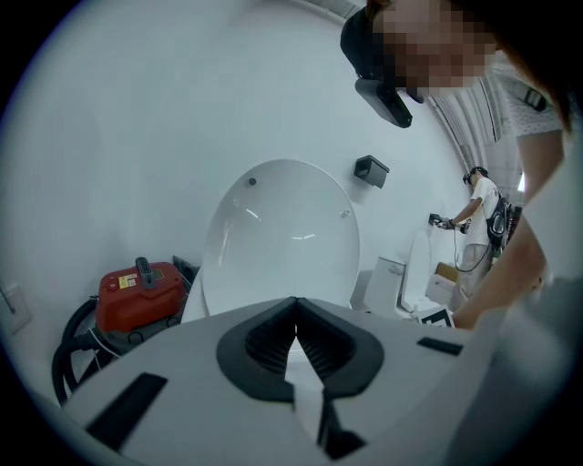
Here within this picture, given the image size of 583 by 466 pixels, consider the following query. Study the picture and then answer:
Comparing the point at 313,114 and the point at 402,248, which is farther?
the point at 402,248

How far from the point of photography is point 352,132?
0.662 metres

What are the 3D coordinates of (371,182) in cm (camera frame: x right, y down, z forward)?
(41.6, -26.3, 65.6)

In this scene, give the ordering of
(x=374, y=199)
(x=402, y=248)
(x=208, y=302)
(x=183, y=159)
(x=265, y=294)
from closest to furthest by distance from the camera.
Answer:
(x=208, y=302), (x=265, y=294), (x=183, y=159), (x=374, y=199), (x=402, y=248)

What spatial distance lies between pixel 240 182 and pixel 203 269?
0.186 meters

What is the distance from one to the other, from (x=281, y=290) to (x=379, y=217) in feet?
2.693

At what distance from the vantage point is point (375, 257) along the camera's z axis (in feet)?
2.861

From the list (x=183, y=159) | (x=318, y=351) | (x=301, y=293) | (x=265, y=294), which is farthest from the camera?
(x=183, y=159)

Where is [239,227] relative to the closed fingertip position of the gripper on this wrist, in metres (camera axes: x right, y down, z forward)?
(-0.115, -0.061, 0.153)

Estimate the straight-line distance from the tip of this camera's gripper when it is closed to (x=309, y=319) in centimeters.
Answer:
2.5

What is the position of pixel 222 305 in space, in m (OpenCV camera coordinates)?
(-0.142, 0.150, 0.243)

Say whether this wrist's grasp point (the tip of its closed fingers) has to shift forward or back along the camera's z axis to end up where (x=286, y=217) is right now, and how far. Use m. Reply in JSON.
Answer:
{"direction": "forward", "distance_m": 0.199}

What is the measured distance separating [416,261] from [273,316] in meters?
0.862

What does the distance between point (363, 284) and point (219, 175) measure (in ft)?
3.520

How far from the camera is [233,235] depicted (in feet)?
0.845

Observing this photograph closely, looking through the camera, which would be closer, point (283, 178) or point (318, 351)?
point (318, 351)

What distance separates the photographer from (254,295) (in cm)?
27.6

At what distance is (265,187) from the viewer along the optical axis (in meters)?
0.287

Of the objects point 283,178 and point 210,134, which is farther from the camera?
point 210,134

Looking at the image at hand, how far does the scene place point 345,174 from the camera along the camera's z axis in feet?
2.288

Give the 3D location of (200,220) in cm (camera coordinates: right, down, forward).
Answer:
(-40.5, -4.8, 54.1)

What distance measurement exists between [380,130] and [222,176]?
1012mm

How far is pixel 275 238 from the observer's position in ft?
0.984

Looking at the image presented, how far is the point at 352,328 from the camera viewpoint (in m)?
0.062

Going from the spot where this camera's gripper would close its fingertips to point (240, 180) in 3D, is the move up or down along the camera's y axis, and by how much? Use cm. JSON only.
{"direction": "up", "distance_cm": 15.9}

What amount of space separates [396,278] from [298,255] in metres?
0.614

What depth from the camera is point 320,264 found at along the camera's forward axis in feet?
1.117
